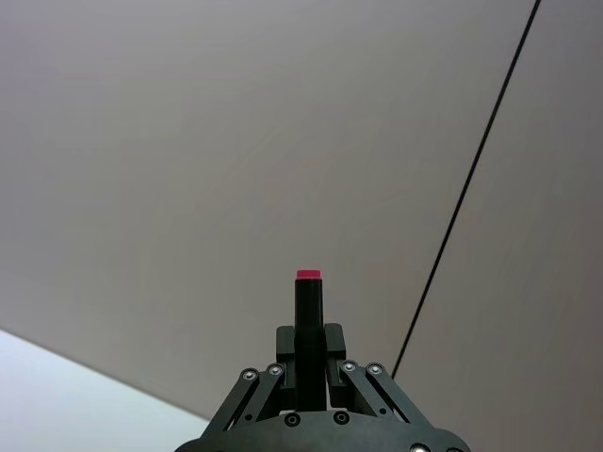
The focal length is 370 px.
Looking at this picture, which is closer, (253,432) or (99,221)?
(253,432)

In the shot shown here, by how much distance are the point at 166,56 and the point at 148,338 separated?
1.124ft

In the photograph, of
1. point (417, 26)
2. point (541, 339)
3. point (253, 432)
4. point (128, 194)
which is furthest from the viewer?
point (128, 194)

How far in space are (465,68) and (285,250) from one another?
253 mm

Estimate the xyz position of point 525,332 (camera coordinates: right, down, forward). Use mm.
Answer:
(228, 107, 371)

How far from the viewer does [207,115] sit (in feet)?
1.325

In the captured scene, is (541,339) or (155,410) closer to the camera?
(541,339)

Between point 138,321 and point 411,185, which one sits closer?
point 411,185

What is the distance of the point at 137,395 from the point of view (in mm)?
479

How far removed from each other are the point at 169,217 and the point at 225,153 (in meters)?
0.105

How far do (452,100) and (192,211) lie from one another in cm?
29.8

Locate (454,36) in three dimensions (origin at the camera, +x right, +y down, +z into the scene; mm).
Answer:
(142, -174, 336)

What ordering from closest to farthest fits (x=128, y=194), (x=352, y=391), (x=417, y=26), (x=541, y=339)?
(x=352, y=391)
(x=417, y=26)
(x=541, y=339)
(x=128, y=194)

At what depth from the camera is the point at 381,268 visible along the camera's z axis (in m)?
0.395

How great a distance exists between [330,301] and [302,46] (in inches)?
10.63

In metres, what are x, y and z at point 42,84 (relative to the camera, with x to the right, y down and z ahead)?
(-0.305, -0.169, 0.437)

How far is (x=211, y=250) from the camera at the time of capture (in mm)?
435

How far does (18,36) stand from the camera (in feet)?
1.414

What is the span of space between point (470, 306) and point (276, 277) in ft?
0.684

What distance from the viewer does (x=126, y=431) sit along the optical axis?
0.425 metres

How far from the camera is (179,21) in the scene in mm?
390

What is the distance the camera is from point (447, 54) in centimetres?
34.0

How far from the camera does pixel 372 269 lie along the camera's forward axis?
1.304ft
